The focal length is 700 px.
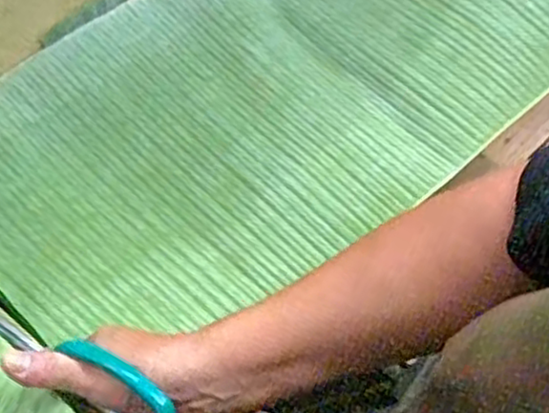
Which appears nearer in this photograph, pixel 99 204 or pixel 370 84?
pixel 99 204

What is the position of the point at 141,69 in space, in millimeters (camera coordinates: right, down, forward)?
(-137, -141, 705)

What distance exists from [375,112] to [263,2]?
0.594 ft

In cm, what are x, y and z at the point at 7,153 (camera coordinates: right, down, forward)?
(-24.9, -5.0, 63.7)

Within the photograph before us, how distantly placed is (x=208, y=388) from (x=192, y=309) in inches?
7.39

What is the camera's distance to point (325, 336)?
410mm

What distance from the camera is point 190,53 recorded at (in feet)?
2.381

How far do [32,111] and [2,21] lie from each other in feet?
0.293

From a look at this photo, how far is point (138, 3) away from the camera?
0.747 meters

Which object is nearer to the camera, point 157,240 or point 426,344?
point 426,344

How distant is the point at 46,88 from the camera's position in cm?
68.2

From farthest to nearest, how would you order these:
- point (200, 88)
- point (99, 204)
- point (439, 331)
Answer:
point (200, 88) → point (99, 204) → point (439, 331)

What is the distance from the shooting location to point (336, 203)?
685mm

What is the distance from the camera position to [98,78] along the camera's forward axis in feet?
2.276

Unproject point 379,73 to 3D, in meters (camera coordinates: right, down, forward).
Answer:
(0.115, -0.146, 0.761)

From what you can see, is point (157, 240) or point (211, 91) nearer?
point (157, 240)

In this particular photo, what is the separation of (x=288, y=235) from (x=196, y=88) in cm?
18.2

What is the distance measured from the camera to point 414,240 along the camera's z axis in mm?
402

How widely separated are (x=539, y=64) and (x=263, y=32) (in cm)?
31.4

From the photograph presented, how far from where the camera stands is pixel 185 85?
706mm

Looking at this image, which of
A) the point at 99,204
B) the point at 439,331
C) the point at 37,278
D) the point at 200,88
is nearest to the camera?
the point at 439,331

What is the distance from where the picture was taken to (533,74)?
0.785 meters

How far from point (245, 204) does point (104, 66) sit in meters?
0.207
